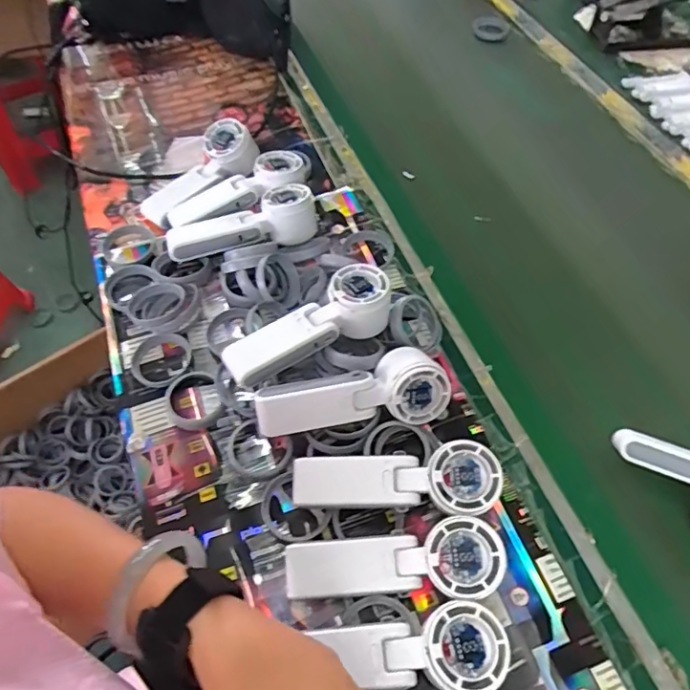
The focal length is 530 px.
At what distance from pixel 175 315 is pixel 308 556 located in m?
0.280

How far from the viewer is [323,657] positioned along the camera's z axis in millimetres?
303

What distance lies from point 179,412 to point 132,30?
0.852 m

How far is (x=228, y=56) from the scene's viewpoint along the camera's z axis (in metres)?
0.889

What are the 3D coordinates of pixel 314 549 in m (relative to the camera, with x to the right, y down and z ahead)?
(-0.023, 0.160, 0.416)

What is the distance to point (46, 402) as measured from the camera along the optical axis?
45.68 inches

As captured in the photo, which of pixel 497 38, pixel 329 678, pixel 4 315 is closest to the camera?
pixel 329 678

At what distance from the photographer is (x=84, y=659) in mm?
303

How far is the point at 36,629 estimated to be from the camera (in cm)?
28.0

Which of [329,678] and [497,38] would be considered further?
[497,38]

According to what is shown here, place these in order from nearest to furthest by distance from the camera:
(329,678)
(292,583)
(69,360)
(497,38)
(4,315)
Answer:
1. (329,678)
2. (292,583)
3. (497,38)
4. (69,360)
5. (4,315)

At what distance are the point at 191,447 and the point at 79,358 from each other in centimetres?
76.5

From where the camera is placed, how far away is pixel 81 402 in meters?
1.168

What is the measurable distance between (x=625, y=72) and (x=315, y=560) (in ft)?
2.814

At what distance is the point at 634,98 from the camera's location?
795 mm

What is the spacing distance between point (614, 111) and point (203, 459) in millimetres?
757

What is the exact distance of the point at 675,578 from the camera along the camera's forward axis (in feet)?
1.499

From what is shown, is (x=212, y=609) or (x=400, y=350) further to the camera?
(x=400, y=350)

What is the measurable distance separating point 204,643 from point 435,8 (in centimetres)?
132.6

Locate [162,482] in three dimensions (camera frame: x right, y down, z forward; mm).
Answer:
(-164, 123, 481)

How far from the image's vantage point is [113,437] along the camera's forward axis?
1.114m

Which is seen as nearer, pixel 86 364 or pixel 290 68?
pixel 290 68

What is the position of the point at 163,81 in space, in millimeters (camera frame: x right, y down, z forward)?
(-291, -424, 860)
